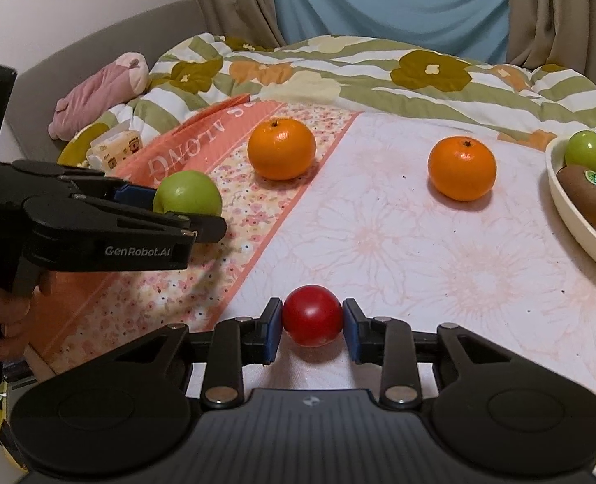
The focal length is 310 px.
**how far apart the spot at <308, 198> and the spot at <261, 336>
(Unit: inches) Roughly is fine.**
Around 7 inches, point to point.

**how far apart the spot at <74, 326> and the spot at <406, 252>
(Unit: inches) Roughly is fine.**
Around 10 inches, point to point.

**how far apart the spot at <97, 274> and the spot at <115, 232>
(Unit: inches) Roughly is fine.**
Around 6 inches, point to point.

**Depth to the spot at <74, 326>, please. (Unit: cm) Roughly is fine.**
I'd estimate 19 centimetres.

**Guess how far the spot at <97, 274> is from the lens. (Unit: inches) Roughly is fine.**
That's 9 inches.

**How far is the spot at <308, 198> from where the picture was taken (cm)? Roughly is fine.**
About 26 centimetres.

